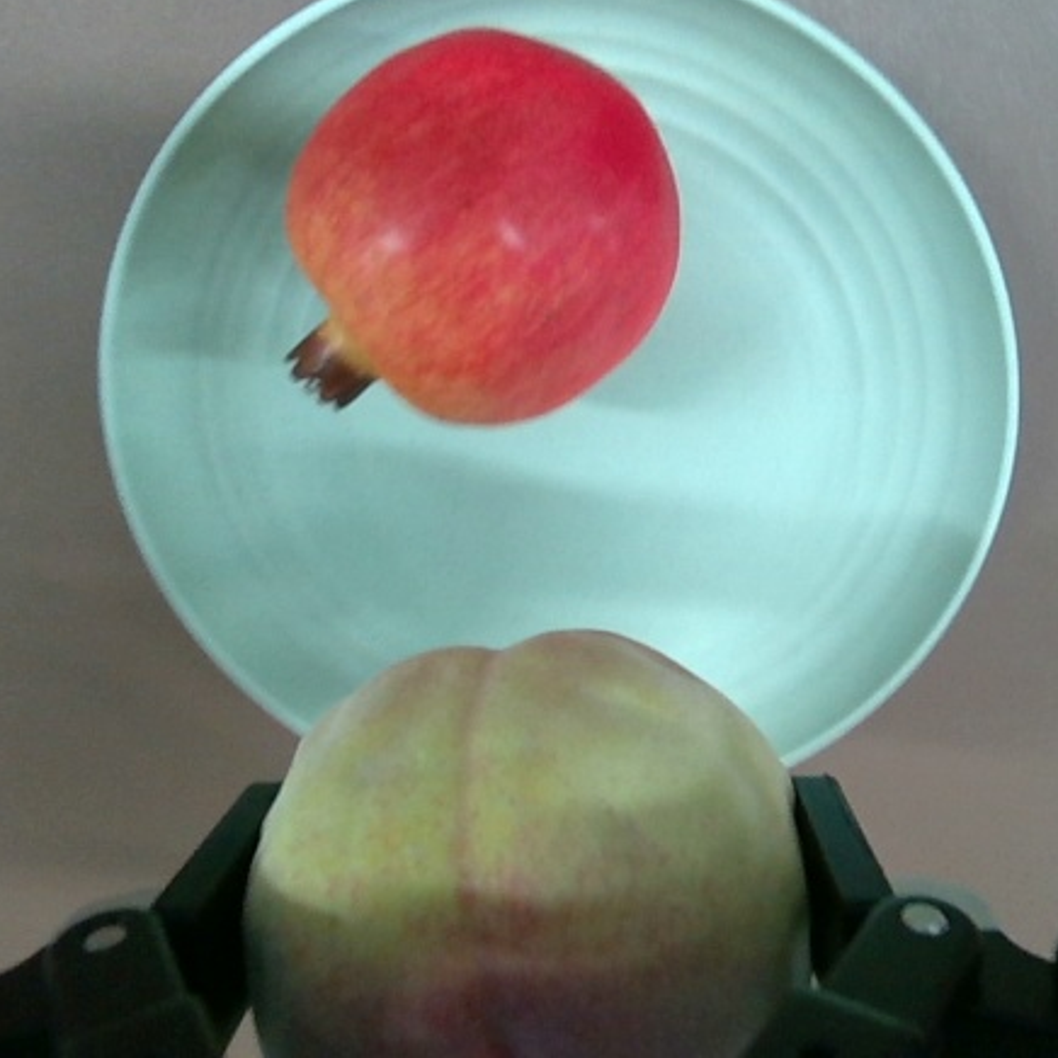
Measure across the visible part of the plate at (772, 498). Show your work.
Physical size ~ 22.0 cm
Edges: (102, 315), (1015, 374)
Size in pixels = sqrt((1015 - 102)**2 + (374 - 315)**2) = 915 px
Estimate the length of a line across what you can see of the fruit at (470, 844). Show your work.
Physical size ~ 7.4 cm
Edges: (260, 844), (797, 844)
Size in pixels = 797 - 260 = 537 px
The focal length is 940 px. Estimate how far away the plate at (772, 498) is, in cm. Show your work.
Distance from the camera = focal length * physical size / size in pixels = 940 * 22.0 / 915 = 22.6 cm
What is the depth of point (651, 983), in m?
0.112
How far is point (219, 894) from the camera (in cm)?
12.7
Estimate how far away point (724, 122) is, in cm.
21.5
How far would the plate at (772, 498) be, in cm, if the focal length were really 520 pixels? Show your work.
Distance from the camera = focal length * physical size / size in pixels = 520 * 22.0 / 915 = 12.5 cm
